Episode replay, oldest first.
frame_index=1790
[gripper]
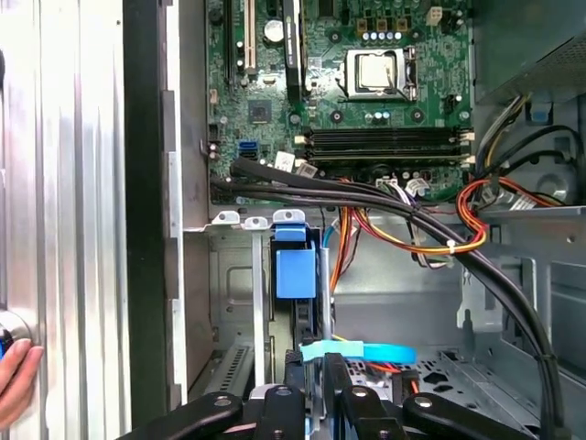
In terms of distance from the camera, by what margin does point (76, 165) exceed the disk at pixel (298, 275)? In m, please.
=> The depth gap between the disk at pixel (298, 275) and the farther point (76, 165) is 0.161 m.
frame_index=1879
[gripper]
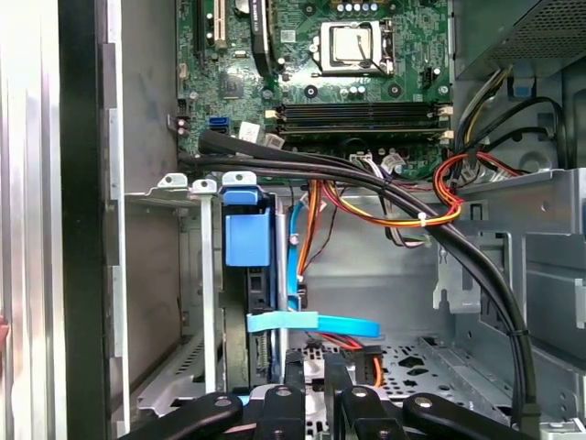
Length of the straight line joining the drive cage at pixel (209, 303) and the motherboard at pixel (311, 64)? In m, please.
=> Measured point to point, the drive cage at pixel (209, 303) and the motherboard at pixel (311, 64) are 0.237 m apart.
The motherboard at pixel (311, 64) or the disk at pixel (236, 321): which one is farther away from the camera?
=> Given the motherboard at pixel (311, 64) and the disk at pixel (236, 321), the farther one from the lens is the motherboard.
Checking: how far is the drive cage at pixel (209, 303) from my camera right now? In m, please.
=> Relative to the camera, the drive cage at pixel (209, 303) sits at a depth of 0.187 m.
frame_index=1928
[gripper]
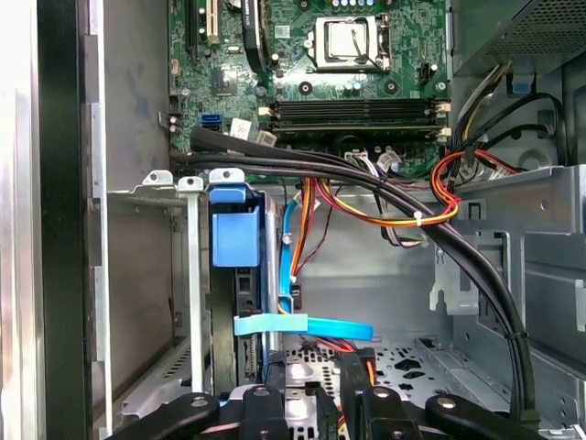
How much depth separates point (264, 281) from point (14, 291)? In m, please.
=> Along the depth axis, point (14, 291) lies beyond point (264, 281) by 0.152 m.
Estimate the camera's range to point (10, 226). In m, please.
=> From the lens, point (10, 226) is about 0.337 m away.
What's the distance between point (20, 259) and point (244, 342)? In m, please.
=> Point (20, 259) and point (244, 342) are 0.281 m apart.
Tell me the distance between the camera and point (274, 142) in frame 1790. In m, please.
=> The photo places point (274, 142) in frame 1790 at a depth of 0.336 m.
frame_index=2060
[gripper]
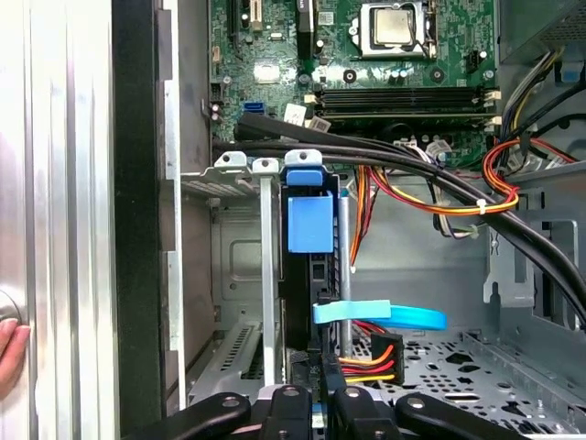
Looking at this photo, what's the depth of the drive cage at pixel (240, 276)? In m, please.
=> The range from the camera to the drive cage at pixel (240, 276) is 0.324 m.
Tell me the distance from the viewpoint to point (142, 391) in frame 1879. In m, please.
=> From the lens, point (142, 391) in frame 1879 is about 0.204 m away.
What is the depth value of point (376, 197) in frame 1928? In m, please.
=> Point (376, 197) in frame 1928 sits 0.267 m from the camera.
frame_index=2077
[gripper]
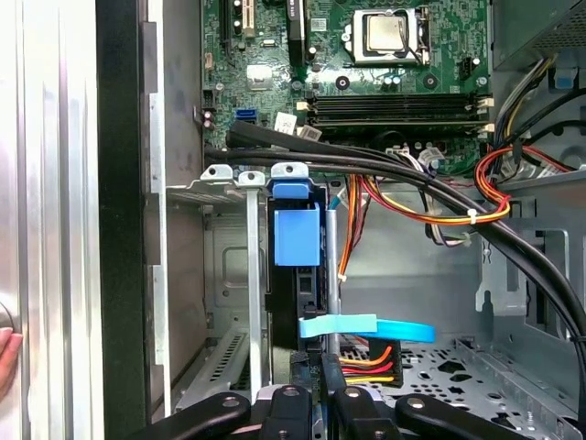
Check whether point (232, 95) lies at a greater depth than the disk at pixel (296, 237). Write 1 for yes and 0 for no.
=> 1
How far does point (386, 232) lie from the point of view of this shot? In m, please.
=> The camera is separated from point (386, 232) by 0.324 m.
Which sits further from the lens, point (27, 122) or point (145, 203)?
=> When point (145, 203) and point (27, 122) are compared by camera distance, the farther is point (27, 122).
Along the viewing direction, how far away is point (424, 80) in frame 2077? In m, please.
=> The camera sees point (424, 80) in frame 2077 at a depth of 0.306 m.
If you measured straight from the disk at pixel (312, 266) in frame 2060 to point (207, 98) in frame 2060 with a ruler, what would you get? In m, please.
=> The distance separating the disk at pixel (312, 266) in frame 2060 and point (207, 98) in frame 2060 is roughly 0.200 m.
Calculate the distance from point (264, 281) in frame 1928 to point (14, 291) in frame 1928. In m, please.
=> distance from point (264, 281) in frame 1928 to point (14, 291) in frame 1928 is roughly 0.294 m
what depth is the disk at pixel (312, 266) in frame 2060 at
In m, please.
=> The range from the camera to the disk at pixel (312, 266) in frame 2060 is 0.176 m.
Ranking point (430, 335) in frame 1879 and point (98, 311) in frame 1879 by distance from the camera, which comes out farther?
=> Of the two, point (430, 335) in frame 1879 and point (98, 311) in frame 1879, the farther is point (430, 335) in frame 1879.
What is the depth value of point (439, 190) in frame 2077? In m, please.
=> Point (439, 190) in frame 2077 appears at a camera distance of 0.244 m.
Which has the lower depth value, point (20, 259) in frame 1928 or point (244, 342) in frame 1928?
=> Of point (20, 259) in frame 1928 and point (244, 342) in frame 1928, the lower depth value goes to point (244, 342) in frame 1928.
